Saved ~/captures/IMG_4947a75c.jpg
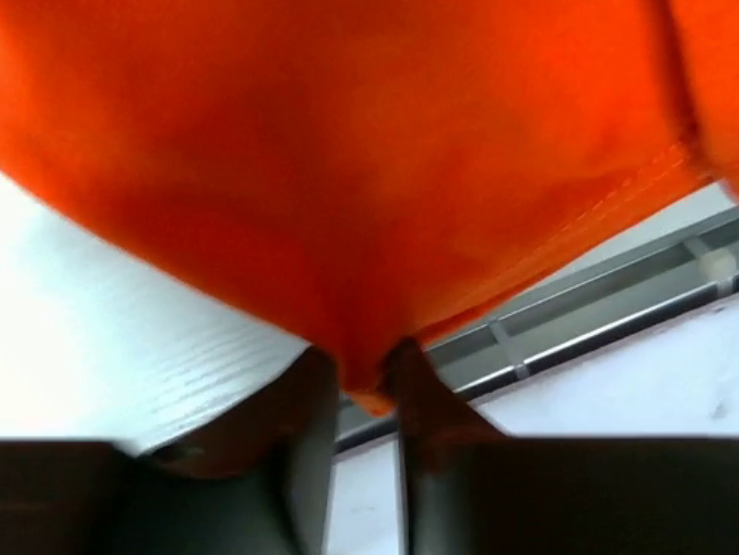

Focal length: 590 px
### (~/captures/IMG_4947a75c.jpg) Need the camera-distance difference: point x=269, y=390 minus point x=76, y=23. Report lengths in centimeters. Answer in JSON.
{"value_cm": 2.2}

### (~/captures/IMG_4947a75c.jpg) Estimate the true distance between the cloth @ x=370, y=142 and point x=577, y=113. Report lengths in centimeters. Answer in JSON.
{"value_cm": 3.8}

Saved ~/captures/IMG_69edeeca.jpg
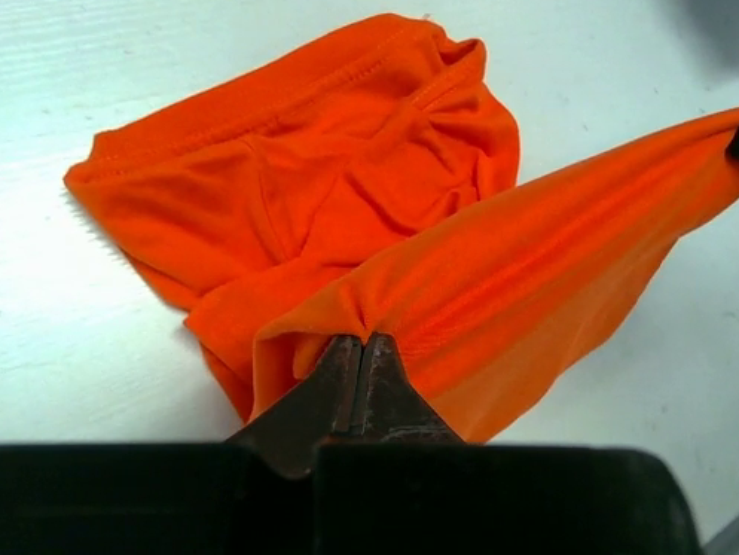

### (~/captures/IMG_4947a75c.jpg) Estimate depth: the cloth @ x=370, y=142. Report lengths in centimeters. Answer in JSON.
{"value_cm": 10.4}

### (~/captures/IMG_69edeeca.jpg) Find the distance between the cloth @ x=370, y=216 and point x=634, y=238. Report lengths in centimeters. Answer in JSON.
{"value_cm": 15.0}

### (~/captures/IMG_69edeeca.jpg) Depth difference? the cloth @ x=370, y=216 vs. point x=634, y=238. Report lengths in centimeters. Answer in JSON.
{"value_cm": 12.0}

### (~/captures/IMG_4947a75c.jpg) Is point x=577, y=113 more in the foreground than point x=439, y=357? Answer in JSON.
{"value": true}

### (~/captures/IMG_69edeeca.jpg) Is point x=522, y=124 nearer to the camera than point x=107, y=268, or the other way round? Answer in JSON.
{"value": "point x=107, y=268"}

